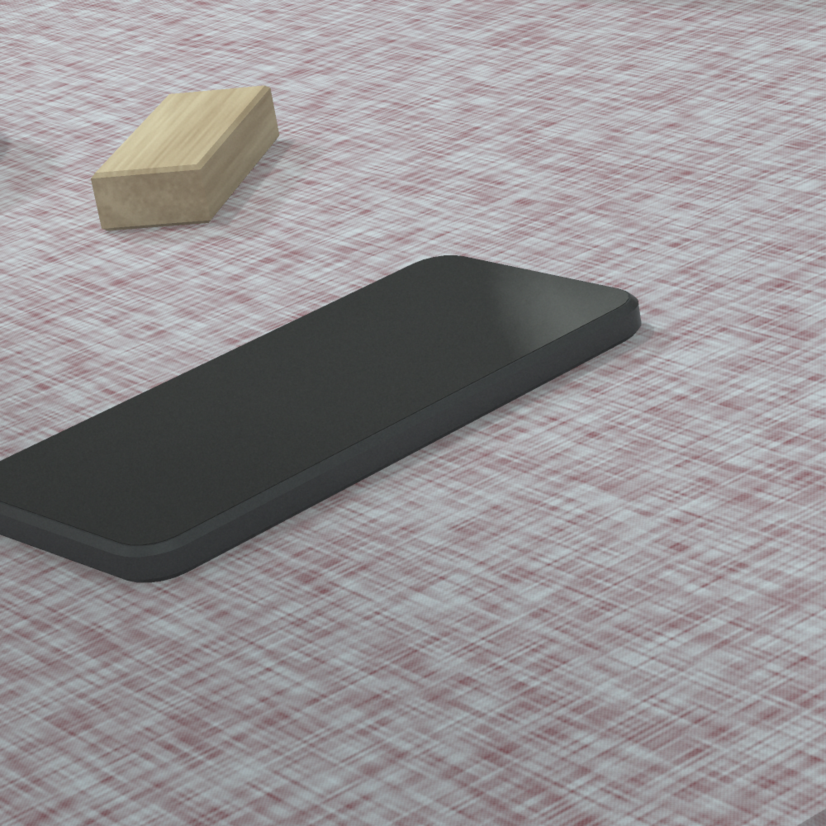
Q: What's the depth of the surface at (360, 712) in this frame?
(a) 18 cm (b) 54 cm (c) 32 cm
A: b
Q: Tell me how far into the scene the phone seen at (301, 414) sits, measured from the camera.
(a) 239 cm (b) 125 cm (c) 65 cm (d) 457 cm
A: c
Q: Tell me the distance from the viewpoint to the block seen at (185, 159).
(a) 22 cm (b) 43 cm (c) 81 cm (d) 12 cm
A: c
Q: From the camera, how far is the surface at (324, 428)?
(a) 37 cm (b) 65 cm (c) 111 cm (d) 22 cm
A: b
